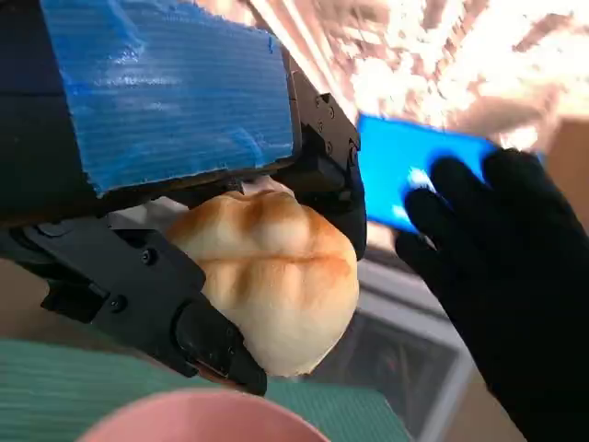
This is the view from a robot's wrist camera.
Question: please estimate depth for the spot at pixel 415,167
Answer in mm.
Answer: About 1204 millimetres.

Question: Give the depth of the spot at pixel 26,368 relative to the camera. Answer in mm.
Answer: Around 376 millimetres.

Question: I need the actual distance from the spot at pixel 439,392 to the spot at pixel 415,167, not the on-screen one. Answer in mm.
Answer: I get 733 millimetres.

Question: The spot at pixel 195,406 and the spot at pixel 456,360: distance (mm)?
Answer: It comes to 1044 millimetres.

Question: Work out how far the spot at pixel 44,413 is from the camera's viewpoint. Answer in mm.
Answer: The camera is 331 millimetres from the spot at pixel 44,413.

Question: What depth does the camera see the spot at pixel 456,360 at (mm)?
Answer: Its depth is about 1101 millimetres.

Question: Along the viewing direction, how far away is the spot at pixel 357,341 (mm)?
Answer: I'd estimate 1141 millimetres.

Question: Compared with the spot at pixel 195,406, is the spot at pixel 439,392 closer to the camera?
Answer: No

